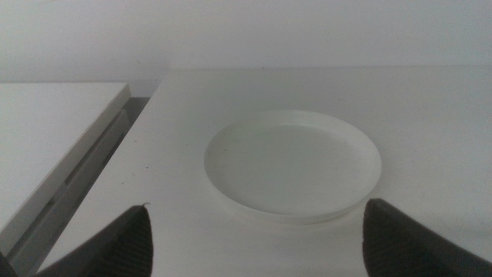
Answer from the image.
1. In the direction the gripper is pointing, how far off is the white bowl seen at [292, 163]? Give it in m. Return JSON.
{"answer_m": 0.250}
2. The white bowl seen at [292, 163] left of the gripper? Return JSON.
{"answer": false}
